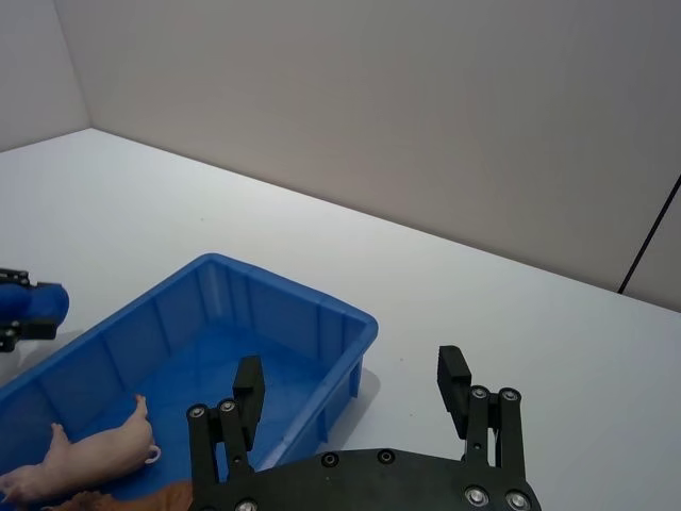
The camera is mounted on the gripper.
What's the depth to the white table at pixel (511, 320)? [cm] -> 42.6 centimeters or so.
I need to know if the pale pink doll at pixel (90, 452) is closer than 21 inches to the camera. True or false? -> true
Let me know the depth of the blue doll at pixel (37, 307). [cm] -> The depth is 32.8 centimeters.
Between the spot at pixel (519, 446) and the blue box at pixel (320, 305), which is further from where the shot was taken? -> The blue box at pixel (320, 305) is more distant.
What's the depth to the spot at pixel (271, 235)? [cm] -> It's about 54.6 centimeters away.
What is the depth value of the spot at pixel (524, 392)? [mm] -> The camera is 352 millimeters from the spot at pixel (524, 392).
